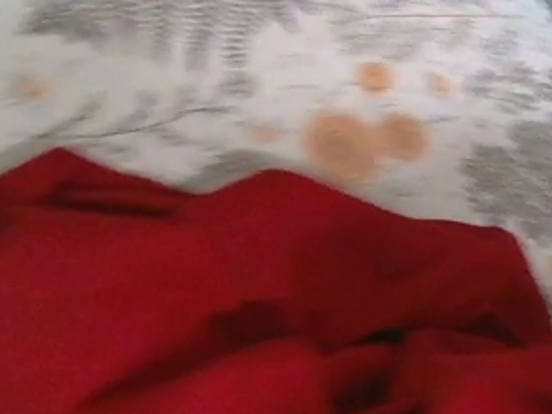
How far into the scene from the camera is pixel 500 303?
1.249ft

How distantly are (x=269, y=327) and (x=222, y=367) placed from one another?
0.042 meters

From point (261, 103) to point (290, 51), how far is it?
0.039m

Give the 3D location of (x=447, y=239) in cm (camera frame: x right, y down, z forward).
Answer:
(9.0, 1.7, 37.8)

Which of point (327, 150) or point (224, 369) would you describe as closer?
point (224, 369)

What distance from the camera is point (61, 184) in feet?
1.063

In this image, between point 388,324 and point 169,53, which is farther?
point 169,53

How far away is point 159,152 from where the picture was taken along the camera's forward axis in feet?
1.178

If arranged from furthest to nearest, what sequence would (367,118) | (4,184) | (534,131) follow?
(534,131) → (367,118) → (4,184)

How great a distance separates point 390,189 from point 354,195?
23 millimetres

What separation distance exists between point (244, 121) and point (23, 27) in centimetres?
11.0

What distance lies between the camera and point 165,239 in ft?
1.009

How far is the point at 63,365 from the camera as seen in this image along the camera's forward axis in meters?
0.282

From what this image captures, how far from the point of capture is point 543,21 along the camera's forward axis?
0.497 metres

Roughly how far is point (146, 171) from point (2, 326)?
103mm

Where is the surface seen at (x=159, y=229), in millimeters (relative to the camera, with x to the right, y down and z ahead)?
(-46, 9, 308)

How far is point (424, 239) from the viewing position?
0.372 m

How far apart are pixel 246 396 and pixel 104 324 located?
0.199ft

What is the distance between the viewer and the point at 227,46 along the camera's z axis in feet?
1.299

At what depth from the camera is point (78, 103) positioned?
0.354m

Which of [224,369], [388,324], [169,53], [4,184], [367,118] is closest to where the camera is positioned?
[224,369]

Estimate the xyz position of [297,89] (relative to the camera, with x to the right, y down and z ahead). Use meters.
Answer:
(0.013, -0.063, 0.401)

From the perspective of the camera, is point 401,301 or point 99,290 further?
point 401,301
